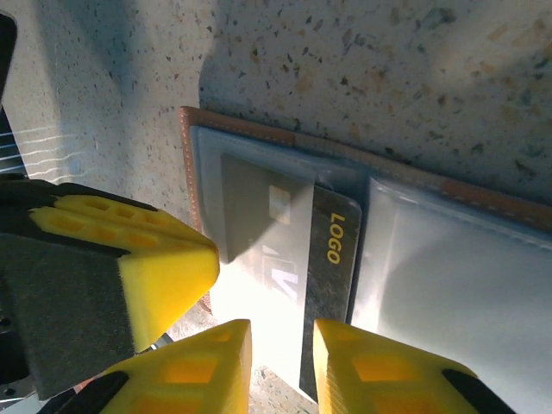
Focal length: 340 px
Q: How far off is the credit cards near (332, 259) from whoever took this picture?
A: 9 cm
Q: From where the camera is, is the point at (455, 31) the more distant one compared to the point at (31, 229)? Reply YES or NO.
A: NO
Q: Compute the depth of the point at (112, 16) in camera coordinates.
A: 16 cm
Q: What's the distance from my viewpoint to the point at (287, 263)?
A: 11 cm
Q: Looking at this photo, what's the depth of the point at (278, 119)?
A: 10 cm
